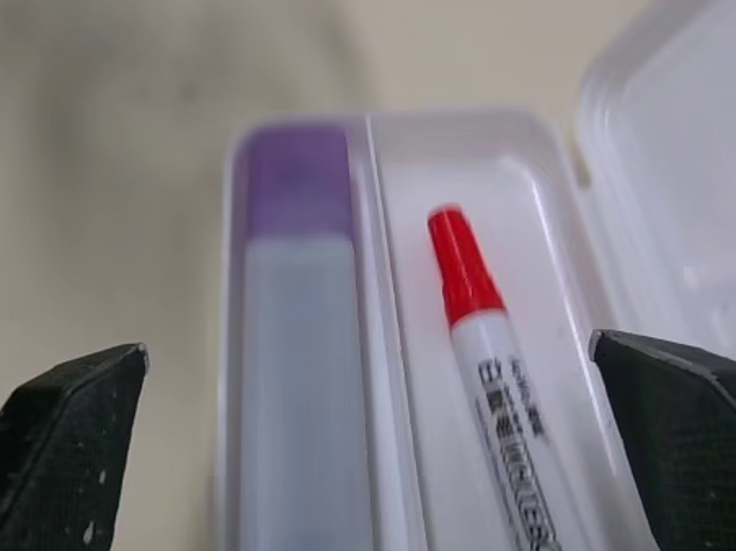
the spot at pixel [472, 396] depth estimate: 15.4 cm
the spot at pixel [656, 250]–the spot at pixel [312, 12] distance: 14.8 cm
distance from the spot at pixel [5, 519] to the spot at pixel [289, 202]: 12.4 cm
